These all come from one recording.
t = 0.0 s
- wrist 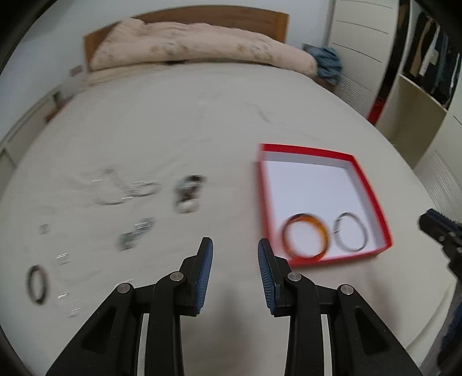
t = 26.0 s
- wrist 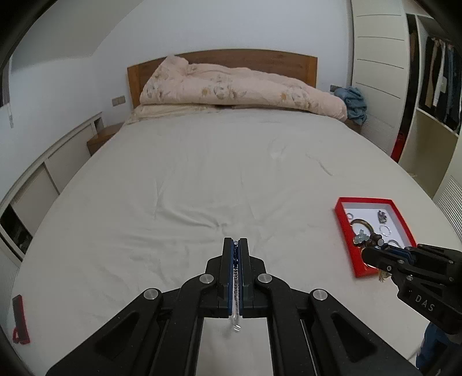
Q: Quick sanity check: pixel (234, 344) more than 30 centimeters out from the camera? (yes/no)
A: No.
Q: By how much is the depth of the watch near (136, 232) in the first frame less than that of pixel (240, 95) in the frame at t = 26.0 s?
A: 86.1 centimeters.
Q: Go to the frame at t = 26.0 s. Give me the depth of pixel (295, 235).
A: 35.7 centimeters.
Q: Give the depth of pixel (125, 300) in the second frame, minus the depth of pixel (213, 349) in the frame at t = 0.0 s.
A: 10.0 centimeters.
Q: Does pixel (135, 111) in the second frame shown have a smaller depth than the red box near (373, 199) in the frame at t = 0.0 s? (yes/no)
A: No.
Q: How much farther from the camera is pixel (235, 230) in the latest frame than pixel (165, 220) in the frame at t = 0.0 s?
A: 13.6 centimeters.
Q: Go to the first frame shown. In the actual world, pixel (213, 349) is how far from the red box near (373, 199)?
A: 32.2 centimeters.
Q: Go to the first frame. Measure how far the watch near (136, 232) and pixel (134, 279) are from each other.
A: 6.7 centimeters.
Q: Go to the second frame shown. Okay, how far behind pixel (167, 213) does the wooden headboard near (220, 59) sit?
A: 79.9 centimeters.
